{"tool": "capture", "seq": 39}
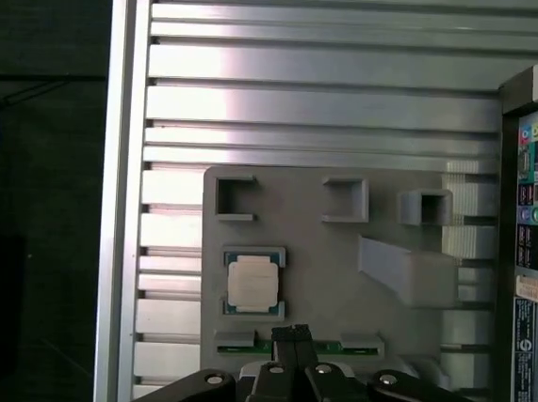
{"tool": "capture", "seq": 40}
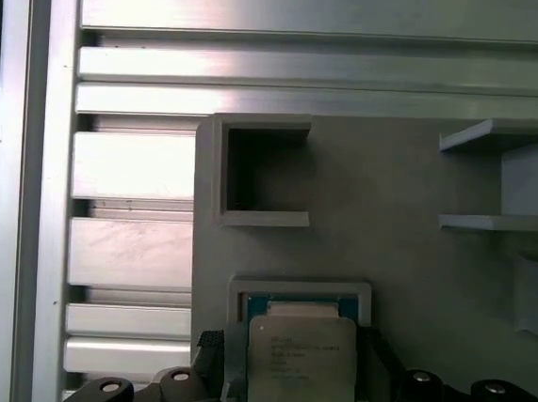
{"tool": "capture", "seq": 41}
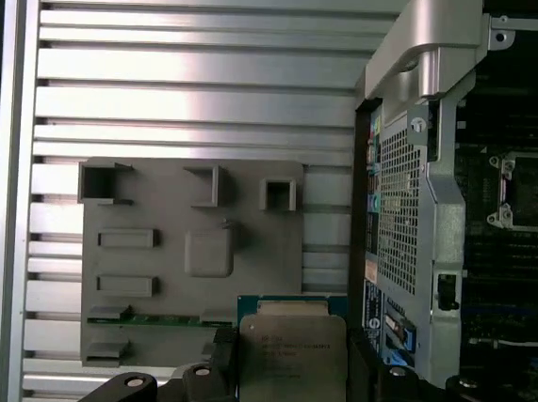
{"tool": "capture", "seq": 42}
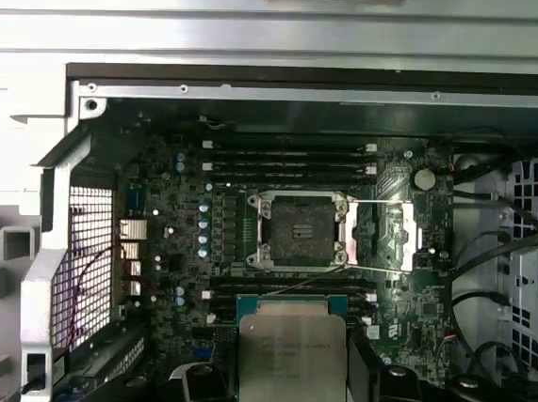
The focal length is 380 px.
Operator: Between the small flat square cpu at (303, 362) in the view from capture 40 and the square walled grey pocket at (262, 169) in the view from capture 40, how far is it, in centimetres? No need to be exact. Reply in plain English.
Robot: Close to 8 centimetres.
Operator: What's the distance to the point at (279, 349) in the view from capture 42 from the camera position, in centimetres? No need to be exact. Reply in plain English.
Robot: The depth is 15 centimetres.
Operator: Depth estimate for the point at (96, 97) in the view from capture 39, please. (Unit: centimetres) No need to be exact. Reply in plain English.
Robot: Around 119 centimetres.
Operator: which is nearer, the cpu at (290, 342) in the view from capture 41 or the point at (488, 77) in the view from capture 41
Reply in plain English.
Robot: That's the cpu at (290, 342) in the view from capture 41.
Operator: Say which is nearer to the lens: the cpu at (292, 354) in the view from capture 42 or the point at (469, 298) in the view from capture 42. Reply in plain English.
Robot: The cpu at (292, 354) in the view from capture 42 is closer.
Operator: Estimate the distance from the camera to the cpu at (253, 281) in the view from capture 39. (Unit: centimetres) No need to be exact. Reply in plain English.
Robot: Approximately 32 centimetres.
